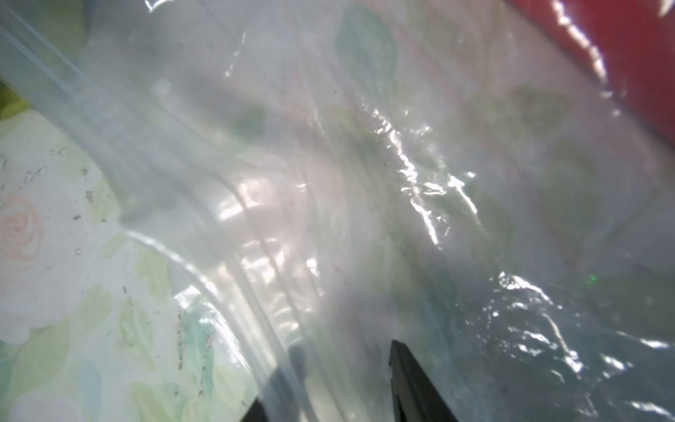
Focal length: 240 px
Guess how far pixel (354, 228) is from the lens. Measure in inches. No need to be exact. about 5 in
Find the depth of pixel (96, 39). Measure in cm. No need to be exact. about 15 cm
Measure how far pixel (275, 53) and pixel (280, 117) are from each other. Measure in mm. about 35 mm
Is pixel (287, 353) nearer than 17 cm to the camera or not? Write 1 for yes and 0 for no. 1
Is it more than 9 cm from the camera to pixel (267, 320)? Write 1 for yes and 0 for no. 1
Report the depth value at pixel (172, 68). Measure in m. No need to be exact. about 0.14 m
